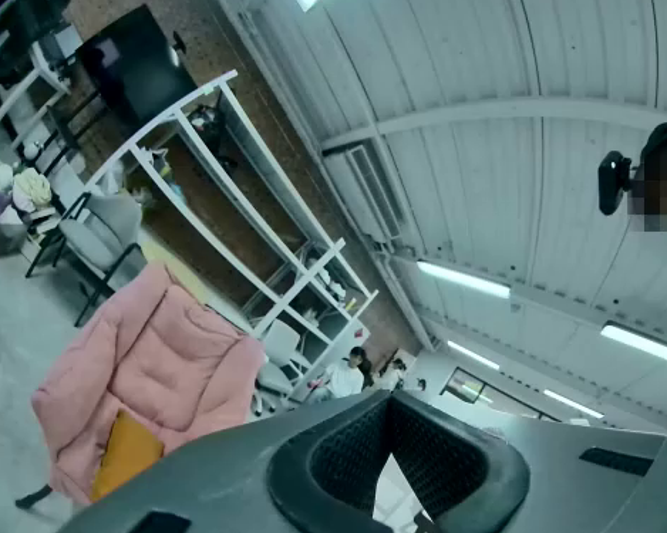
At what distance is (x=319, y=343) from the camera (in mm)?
3061

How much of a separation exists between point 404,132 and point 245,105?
1.814m

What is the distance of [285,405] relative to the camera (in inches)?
98.03

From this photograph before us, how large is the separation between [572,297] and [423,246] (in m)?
2.008

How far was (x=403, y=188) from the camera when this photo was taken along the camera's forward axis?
7.892 feet

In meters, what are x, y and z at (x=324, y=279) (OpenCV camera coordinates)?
(-0.107, 0.156, 2.671)

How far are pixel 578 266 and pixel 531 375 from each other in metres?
3.039

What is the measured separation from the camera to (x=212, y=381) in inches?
32.94

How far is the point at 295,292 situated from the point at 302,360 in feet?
3.454

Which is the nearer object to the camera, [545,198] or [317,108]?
[545,198]

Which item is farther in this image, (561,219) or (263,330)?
(263,330)

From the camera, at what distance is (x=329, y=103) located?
229.6cm

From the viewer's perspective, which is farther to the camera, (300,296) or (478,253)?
(300,296)

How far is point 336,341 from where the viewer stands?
2.967 metres

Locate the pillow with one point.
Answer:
[127,448]

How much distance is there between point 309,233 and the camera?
2.932 meters

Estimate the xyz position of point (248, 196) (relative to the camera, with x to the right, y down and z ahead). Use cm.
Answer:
(-102.1, -81.9, 252.3)

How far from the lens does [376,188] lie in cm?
252.4

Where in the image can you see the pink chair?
[138, 363]
